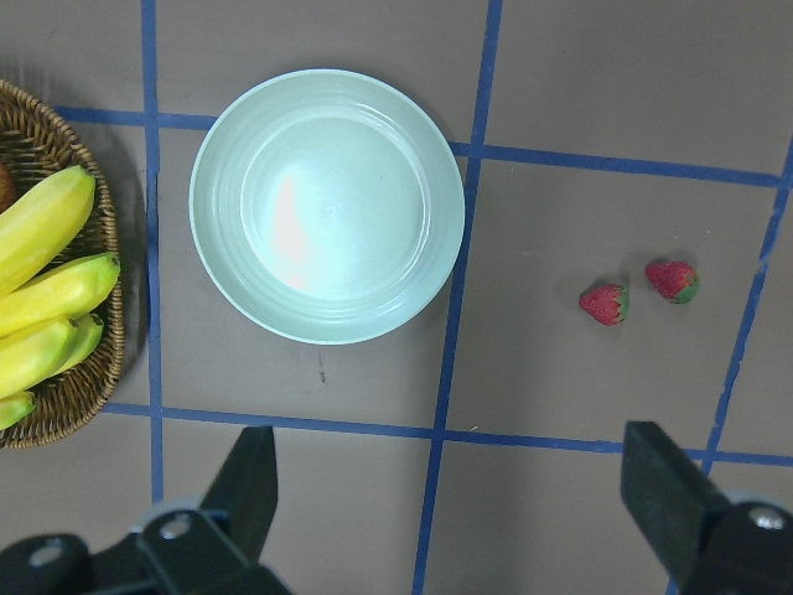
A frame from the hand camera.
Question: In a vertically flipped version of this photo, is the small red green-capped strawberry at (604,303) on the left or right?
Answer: Right.

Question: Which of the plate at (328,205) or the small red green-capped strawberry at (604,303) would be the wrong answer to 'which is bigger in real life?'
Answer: The small red green-capped strawberry.

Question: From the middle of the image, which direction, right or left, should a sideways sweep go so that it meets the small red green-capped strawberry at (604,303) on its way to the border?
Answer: Right.

